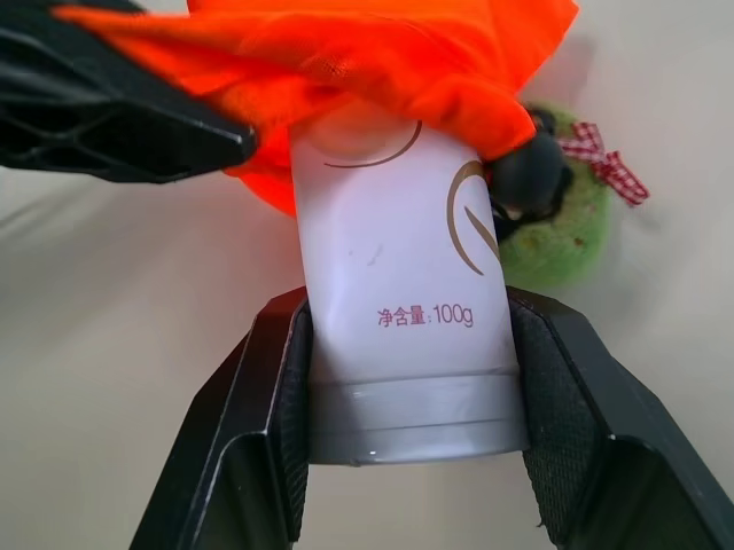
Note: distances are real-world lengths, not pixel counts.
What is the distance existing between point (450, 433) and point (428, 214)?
0.039m

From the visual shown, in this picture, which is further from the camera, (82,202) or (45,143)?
(82,202)

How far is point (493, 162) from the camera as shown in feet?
0.365

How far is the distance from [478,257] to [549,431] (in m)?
0.032

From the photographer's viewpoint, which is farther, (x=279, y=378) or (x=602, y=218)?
(x=602, y=218)

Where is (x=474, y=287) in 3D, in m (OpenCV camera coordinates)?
(0.020, 0.002, 0.081)

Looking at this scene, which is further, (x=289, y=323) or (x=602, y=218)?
(x=602, y=218)

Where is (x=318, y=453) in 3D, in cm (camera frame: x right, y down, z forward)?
(-0.7, 3.0, 7.4)

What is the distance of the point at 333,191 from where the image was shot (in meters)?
0.089

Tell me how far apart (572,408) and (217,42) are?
0.082 metres

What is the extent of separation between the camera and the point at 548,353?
0.238 feet

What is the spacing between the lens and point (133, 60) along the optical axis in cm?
7.6

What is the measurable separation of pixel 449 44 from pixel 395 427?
2.91 inches

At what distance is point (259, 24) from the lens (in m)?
0.078

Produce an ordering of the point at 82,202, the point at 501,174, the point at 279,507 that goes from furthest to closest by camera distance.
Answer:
the point at 82,202
the point at 501,174
the point at 279,507

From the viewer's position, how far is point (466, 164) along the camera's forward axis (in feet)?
0.301

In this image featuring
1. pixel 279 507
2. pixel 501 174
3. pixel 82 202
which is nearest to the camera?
pixel 279 507

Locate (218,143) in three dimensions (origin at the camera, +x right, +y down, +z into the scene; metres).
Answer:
(-0.024, -0.022, 0.077)

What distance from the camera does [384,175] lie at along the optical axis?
0.087 metres

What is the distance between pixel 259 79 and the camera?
0.268 feet

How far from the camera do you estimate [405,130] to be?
90 millimetres

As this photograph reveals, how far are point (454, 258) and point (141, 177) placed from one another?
0.061 metres
